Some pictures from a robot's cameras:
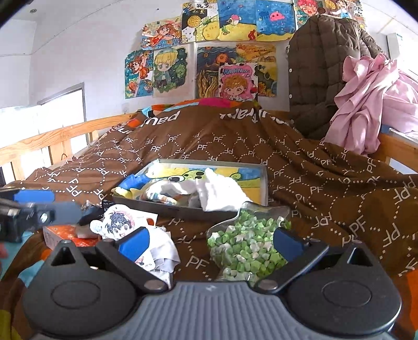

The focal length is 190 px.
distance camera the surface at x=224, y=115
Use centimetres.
76.7 centimeters.
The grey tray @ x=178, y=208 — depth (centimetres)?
Roughly 37.5 centimeters.
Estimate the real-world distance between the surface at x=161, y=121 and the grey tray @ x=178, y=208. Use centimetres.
Roughly 58.6 centimeters.
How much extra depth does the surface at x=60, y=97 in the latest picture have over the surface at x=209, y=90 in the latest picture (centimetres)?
It's 21.7 centimeters farther away.
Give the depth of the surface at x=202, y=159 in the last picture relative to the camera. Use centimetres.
About 65.0 centimeters from the camera.
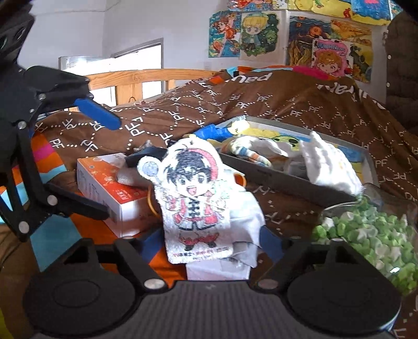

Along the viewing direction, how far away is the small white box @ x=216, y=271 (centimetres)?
14.3 centimeters.
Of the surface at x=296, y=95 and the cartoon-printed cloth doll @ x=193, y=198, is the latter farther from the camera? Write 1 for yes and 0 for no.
0
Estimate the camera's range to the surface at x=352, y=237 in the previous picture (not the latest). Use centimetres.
Depth: 22.6 centimeters.
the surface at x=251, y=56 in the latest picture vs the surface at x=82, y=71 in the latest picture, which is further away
That would be the surface at x=82, y=71 in the latest picture.
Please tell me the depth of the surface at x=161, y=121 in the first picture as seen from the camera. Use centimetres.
Estimated at 83.2 centimeters.
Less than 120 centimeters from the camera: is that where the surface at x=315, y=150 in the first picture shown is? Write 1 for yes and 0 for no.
1
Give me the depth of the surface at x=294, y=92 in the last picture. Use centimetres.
It's roughly 56.6 centimeters from the lens.
